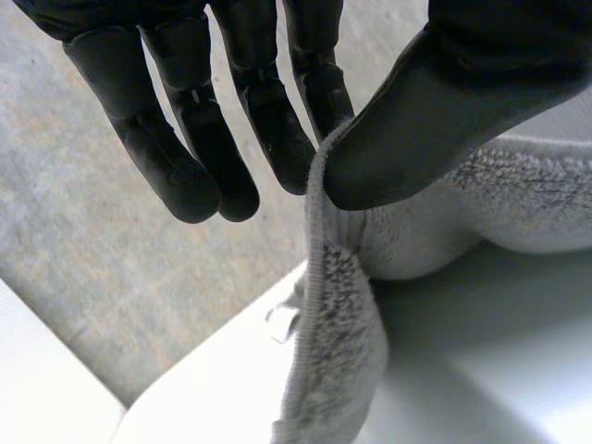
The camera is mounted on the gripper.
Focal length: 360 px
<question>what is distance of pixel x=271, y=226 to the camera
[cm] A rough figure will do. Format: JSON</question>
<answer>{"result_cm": 59}</answer>
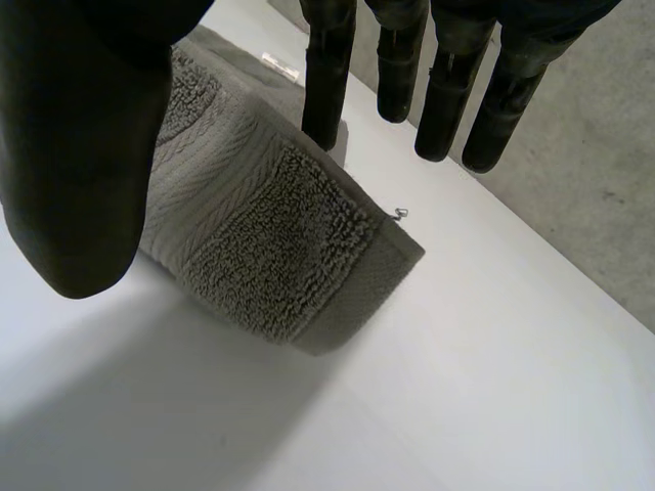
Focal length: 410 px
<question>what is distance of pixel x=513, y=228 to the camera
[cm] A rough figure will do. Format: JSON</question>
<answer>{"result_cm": 60}</answer>
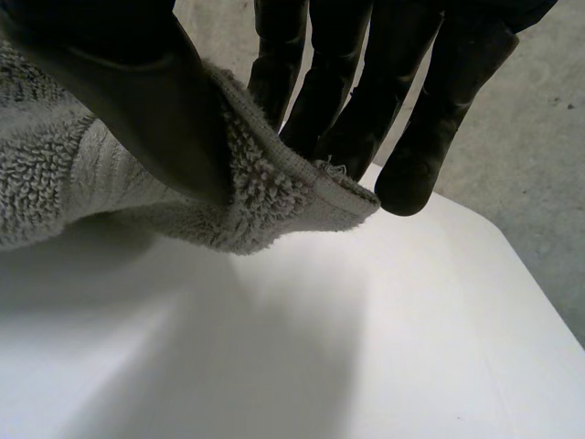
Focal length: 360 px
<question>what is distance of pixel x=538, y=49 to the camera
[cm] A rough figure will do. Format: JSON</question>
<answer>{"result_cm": 53}</answer>
